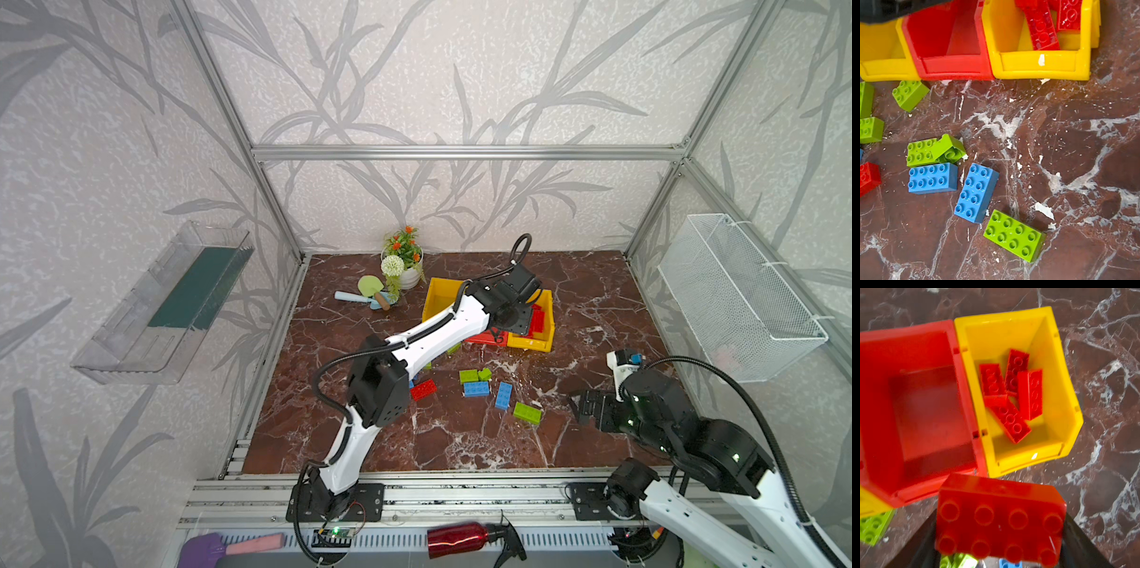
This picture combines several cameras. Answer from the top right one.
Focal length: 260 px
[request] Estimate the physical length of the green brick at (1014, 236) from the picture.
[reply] about 6.6 cm
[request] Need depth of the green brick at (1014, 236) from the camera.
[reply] about 29.0 cm
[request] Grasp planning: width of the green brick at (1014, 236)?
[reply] about 3.2 cm
